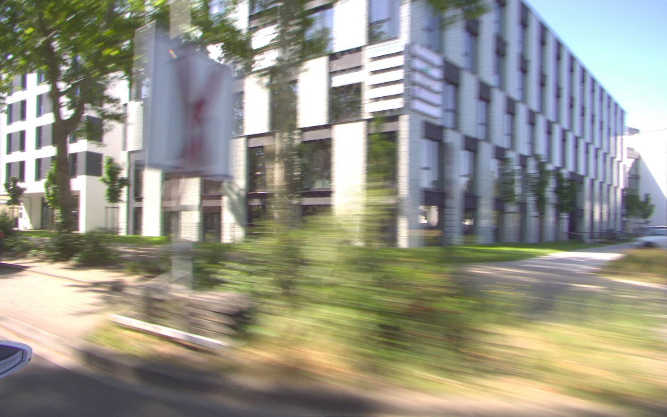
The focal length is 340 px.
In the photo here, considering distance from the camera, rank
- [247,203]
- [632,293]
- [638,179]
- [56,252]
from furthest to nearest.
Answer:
[638,179] → [247,203] → [56,252] → [632,293]

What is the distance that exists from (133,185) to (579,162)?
4300 centimetres

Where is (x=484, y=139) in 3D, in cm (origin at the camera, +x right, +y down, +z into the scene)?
(1035, -497, 2341)

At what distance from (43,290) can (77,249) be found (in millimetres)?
5148

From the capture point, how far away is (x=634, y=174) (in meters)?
64.3

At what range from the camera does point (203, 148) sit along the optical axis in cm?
439

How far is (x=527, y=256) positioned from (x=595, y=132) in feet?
125

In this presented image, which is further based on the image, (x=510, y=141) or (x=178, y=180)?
(x=510, y=141)

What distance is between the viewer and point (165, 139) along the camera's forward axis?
401 cm

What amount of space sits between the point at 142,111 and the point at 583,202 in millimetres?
45062

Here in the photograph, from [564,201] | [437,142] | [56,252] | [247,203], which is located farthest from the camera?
[564,201]

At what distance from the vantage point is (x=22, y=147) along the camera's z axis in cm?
3576

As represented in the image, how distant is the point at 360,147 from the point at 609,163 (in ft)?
144

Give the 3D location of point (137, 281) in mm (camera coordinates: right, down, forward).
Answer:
(-4190, 1359, 7260)

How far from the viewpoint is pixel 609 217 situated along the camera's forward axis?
4502 cm

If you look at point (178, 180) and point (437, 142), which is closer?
point (178, 180)

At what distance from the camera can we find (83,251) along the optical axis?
10319mm

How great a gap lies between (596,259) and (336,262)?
1304 cm

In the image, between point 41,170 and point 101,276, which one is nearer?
point 101,276

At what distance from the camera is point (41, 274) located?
843cm

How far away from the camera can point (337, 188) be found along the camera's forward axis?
18.5 m

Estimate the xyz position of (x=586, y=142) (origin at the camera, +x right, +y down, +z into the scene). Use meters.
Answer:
(28.01, -7.72, 37.88)

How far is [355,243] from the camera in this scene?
346 centimetres
